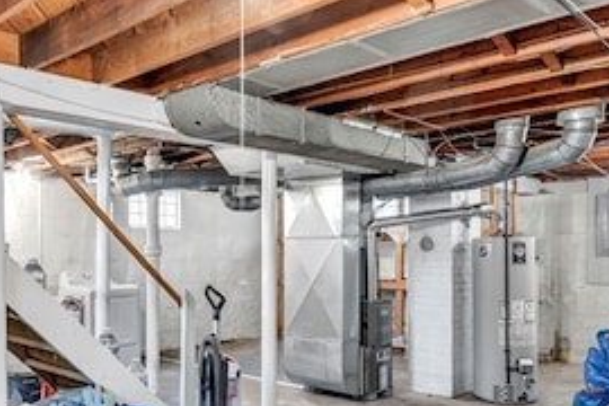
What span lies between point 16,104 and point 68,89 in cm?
32

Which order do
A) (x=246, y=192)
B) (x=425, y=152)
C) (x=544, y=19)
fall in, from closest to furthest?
1. (x=544, y=19)
2. (x=425, y=152)
3. (x=246, y=192)

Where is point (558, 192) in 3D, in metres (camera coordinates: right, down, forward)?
(3.23, -0.06, 9.08)

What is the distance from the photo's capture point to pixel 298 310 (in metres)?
6.44

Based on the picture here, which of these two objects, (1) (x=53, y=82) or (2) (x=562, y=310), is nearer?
(1) (x=53, y=82)

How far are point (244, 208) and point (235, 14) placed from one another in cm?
448

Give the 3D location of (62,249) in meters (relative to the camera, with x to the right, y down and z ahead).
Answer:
(-3.13, 0.59, 7.78)

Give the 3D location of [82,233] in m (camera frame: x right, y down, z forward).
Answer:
(-2.93, 0.40, 8.00)

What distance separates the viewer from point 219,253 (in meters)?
9.53

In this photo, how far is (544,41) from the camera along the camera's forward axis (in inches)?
137

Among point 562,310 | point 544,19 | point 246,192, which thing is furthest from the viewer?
point 562,310

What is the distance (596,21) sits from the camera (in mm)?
3343

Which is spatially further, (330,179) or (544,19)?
(330,179)

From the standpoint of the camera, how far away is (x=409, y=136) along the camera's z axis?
5818mm

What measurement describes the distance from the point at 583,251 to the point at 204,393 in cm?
651

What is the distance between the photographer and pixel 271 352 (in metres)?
4.40

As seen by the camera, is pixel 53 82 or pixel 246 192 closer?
pixel 53 82

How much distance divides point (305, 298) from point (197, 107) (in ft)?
10.2

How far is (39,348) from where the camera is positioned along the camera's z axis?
363 centimetres

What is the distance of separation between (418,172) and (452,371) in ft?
6.56

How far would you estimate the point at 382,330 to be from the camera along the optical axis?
6.17m

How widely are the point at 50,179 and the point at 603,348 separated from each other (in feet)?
20.2

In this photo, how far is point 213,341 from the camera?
3.98 meters
